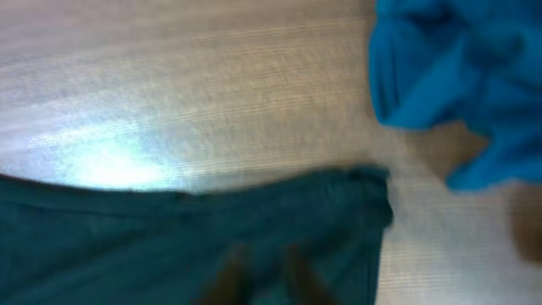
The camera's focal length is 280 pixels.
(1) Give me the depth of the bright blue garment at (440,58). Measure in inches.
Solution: 6 in from the camera.
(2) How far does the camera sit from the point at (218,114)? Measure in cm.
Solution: The camera is 21 cm from the point at (218,114).
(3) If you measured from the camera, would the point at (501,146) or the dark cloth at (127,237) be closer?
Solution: That's the point at (501,146).
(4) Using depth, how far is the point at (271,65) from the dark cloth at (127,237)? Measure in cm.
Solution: Straight line: 18 cm.
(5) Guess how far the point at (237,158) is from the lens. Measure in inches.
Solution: The depth is 8 in.
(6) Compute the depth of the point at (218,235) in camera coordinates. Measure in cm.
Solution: That's 21 cm.
